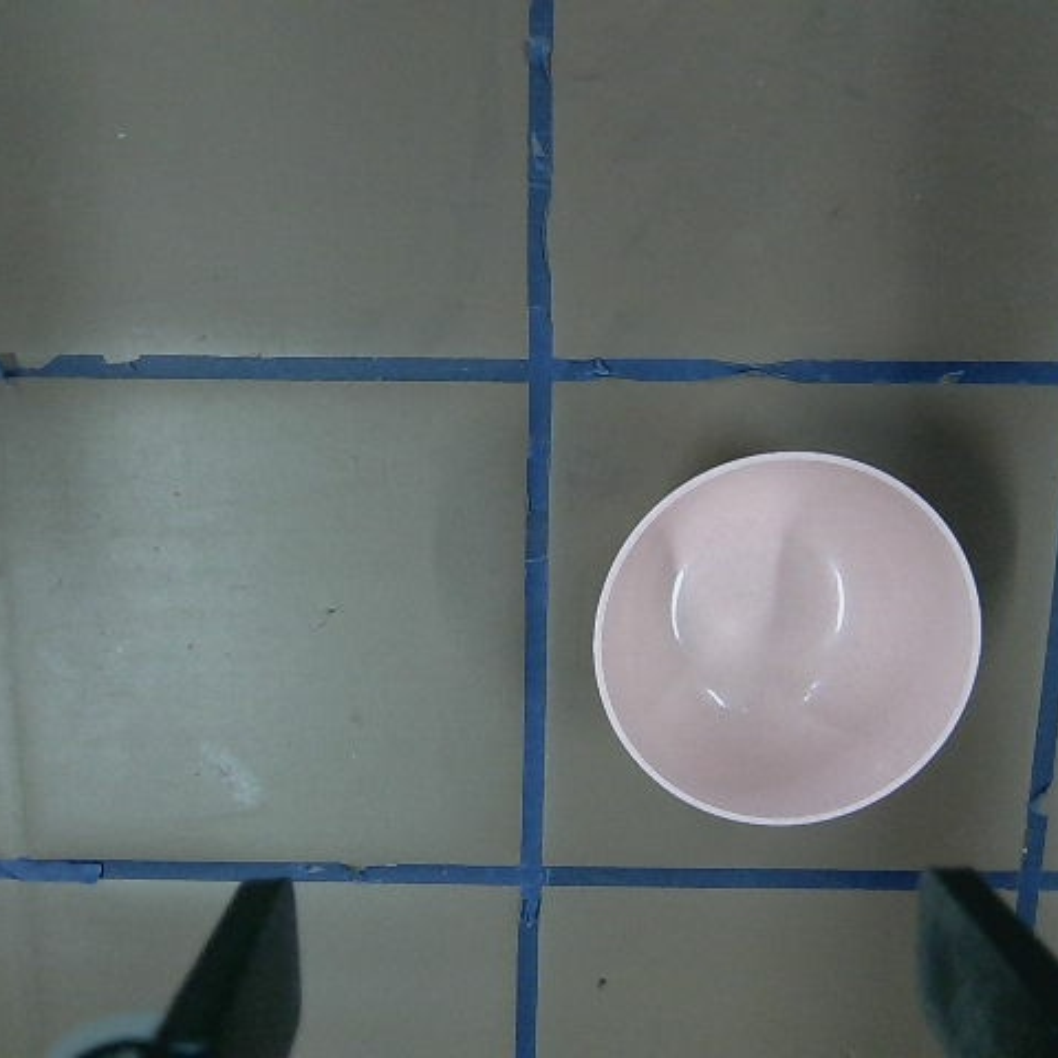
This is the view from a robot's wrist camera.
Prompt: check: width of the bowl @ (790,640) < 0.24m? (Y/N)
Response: Y.

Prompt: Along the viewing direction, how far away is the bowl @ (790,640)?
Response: 459mm.

